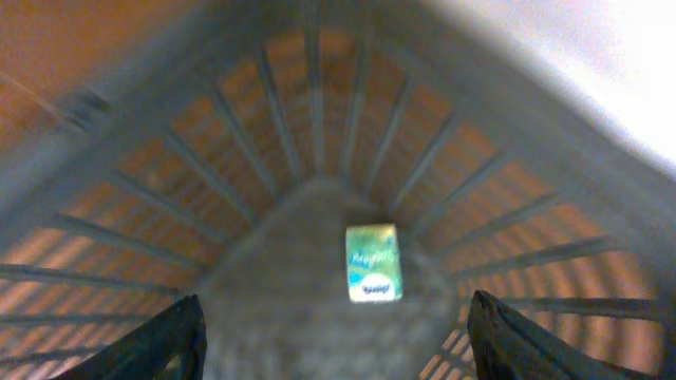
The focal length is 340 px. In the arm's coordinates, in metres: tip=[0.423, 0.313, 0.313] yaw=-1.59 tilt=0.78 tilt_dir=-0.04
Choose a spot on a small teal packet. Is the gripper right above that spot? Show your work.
Small teal packet: pixel (374, 265)
Spot straight below the gripper: (333, 308)
Gap right in the image ≈ 0.043 m
Gap up in the image ≈ 0.043 m
Image right, in the arm's axes = (cos(yaw), sin(yaw)) = (cos(-1.59), sin(-1.59)) = (-0.019, -1.000)
Image up, in the arm's axes = (-sin(yaw), cos(yaw)) = (1.000, -0.019)
Move = gap right × image right + gap up × image up = 0.043 × (-0.019, -1.000) + 0.043 × (1.000, -0.019) = (0.042, -0.044) m
New position = tip + move = (0.423, 0.313) + (0.042, -0.044) = (0.465, 0.269) m
Length of the move = √(0.042² + (-0.044)²) = 0.061 m
Lined up (within 0.02 m)? 0.061 ≥ 0.02, so no
